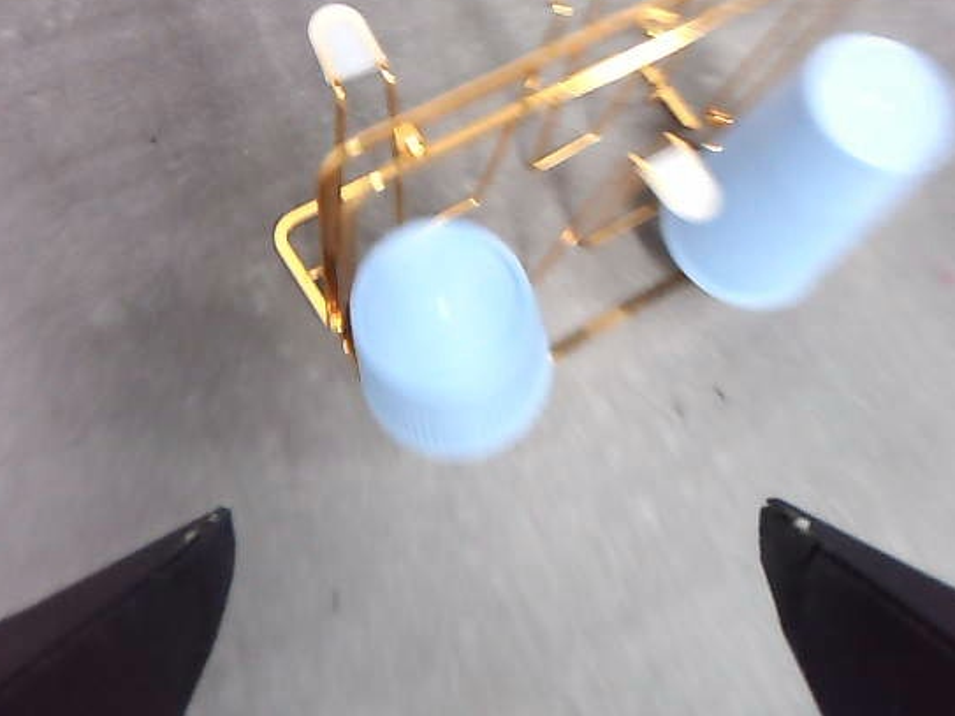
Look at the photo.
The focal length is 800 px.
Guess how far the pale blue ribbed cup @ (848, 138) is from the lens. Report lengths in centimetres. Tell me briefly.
Roughly 28.7 cm from the viewpoint.

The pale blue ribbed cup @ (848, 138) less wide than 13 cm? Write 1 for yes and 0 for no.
1

